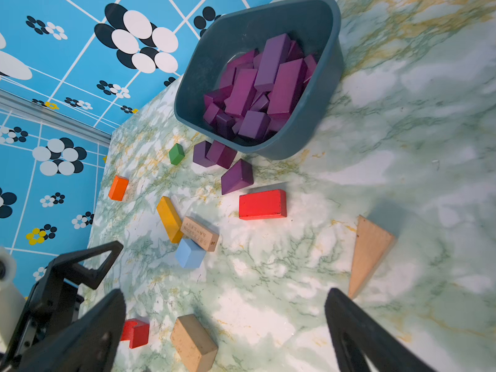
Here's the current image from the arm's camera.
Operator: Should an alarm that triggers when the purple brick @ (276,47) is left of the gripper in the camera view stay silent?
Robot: yes
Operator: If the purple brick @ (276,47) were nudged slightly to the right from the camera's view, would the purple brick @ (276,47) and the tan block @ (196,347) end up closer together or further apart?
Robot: further apart
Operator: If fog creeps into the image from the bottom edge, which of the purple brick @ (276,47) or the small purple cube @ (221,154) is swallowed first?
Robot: the small purple cube
